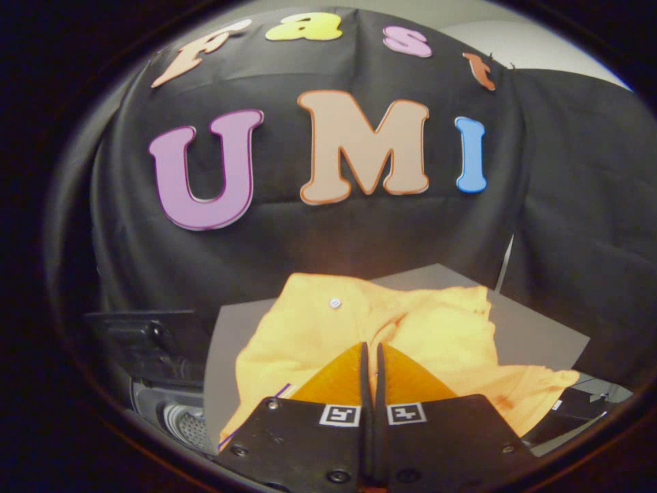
farther from viewpoint the spot at pixel (241,253) vs the spot at pixel (551,270) = spot at pixel (551,270)
the spot at pixel (350,100) camera depth (cm) = 44.4
lens-to-spot at pixel (356,231) distance (cm) = 57.3
range to the spot at pixel (310,155) (cm) = 48.3
the spot at pixel (205,179) camera range (cm) = 45.1
